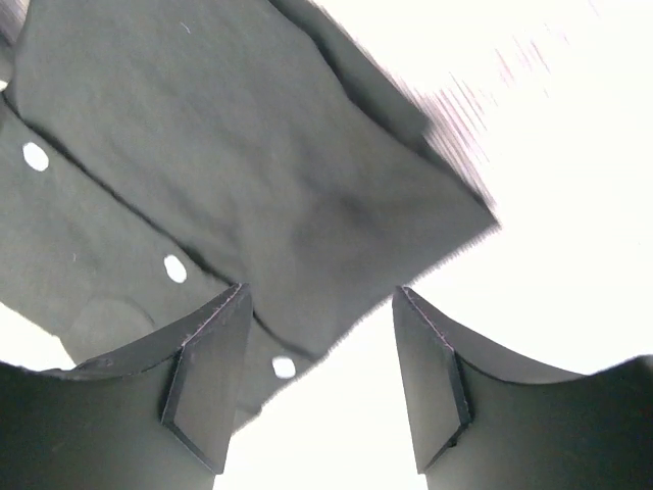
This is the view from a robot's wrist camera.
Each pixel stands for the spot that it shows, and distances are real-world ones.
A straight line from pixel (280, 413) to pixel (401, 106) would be 22 centimeters long.
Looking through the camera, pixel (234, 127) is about 20 centimeters away.
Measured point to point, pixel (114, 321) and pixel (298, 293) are 13 centimeters apart.
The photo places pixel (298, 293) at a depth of 23 centimeters.
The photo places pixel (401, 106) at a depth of 19 centimeters.
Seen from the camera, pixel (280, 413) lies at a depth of 28 centimeters.
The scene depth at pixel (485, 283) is 21 centimeters.
